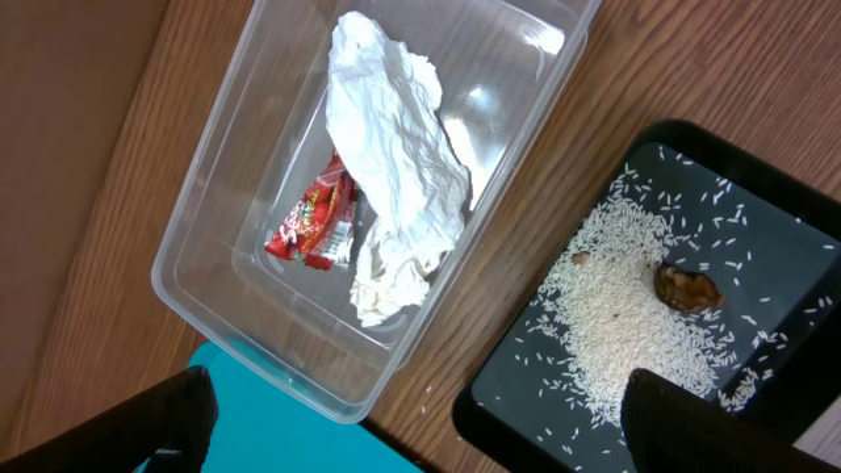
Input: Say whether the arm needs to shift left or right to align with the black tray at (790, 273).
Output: right
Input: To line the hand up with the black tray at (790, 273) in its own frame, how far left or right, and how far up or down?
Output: 255 millimetres right, 74 millimetres down
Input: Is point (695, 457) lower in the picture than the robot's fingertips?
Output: yes
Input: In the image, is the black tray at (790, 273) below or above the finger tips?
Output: above
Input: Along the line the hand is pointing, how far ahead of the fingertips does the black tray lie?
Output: 182 millimetres
